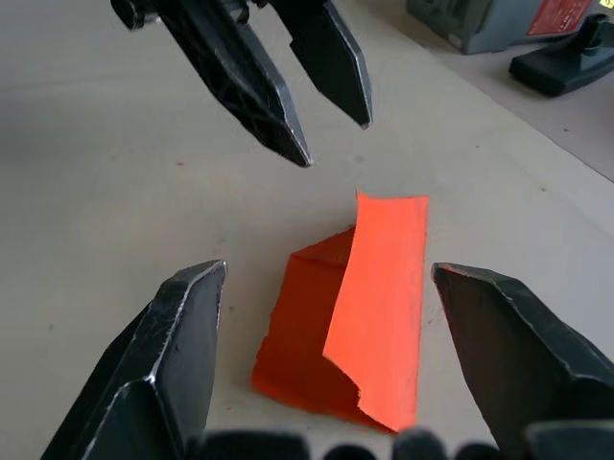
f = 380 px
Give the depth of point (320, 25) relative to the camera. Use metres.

About 0.155 m.

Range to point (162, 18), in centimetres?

Roughly 12.9 cm.

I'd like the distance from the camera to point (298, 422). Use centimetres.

It's 14.6 cm away.

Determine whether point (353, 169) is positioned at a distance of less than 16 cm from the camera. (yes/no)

no

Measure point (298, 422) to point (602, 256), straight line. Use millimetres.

roughly 195 mm

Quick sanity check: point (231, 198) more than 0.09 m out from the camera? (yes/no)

yes

